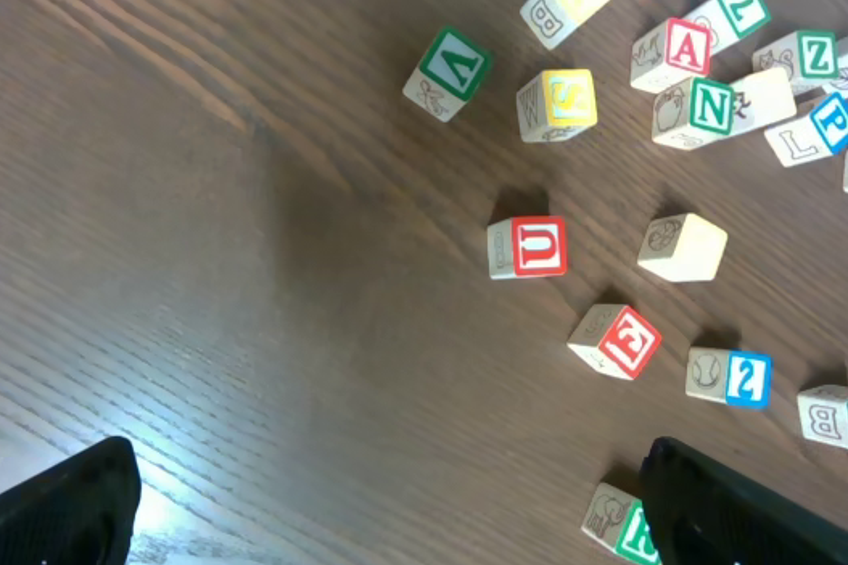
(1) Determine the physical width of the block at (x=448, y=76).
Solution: roughly 0.031m
